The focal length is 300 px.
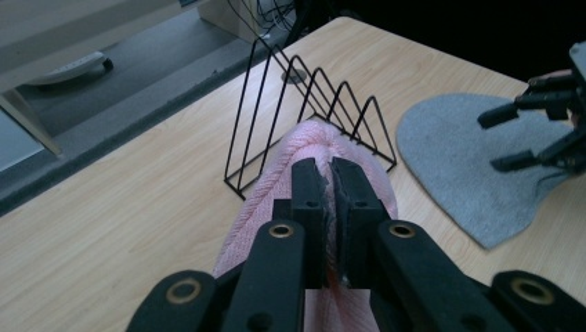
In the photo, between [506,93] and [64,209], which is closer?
[64,209]

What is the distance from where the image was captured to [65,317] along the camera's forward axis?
0.328m

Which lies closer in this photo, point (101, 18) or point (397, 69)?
point (397, 69)

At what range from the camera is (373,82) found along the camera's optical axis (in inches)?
21.57

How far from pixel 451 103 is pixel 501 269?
10.76 inches

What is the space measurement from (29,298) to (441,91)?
0.653 meters

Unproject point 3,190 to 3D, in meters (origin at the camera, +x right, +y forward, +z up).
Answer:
(-1.159, 1.191, -0.096)

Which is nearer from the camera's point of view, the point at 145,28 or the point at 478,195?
the point at 478,195

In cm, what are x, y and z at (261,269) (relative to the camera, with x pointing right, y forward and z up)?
(-0.6, 5.9, -2.0)

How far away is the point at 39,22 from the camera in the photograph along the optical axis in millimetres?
1043

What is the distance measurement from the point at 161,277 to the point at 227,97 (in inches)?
12.80

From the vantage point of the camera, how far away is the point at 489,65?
1.260 metres

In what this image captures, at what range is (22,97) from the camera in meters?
1.509

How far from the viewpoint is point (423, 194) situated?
0.397m

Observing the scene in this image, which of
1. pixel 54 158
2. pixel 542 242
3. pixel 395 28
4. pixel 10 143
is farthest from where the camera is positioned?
pixel 395 28

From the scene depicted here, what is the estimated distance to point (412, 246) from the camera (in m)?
0.065

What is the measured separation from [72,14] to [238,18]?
838 mm

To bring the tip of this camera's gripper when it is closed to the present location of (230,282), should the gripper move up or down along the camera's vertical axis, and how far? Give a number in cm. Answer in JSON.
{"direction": "down", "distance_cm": 1.9}

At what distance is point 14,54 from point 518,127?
58.38 inches

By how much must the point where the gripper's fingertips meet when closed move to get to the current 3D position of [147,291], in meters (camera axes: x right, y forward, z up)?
(-0.177, 0.227, -0.135)

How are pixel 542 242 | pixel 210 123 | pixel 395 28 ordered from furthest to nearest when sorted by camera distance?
pixel 395 28
pixel 210 123
pixel 542 242

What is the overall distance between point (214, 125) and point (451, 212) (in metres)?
0.375

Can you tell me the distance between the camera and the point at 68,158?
1283 millimetres

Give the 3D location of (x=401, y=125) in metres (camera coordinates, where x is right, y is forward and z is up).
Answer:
(0.169, 0.469, 0.064)

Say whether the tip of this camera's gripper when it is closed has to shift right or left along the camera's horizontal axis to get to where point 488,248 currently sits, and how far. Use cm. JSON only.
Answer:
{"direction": "right", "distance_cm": 21.4}

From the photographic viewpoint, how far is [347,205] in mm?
80

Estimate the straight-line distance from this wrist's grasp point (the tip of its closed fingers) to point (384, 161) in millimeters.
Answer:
344
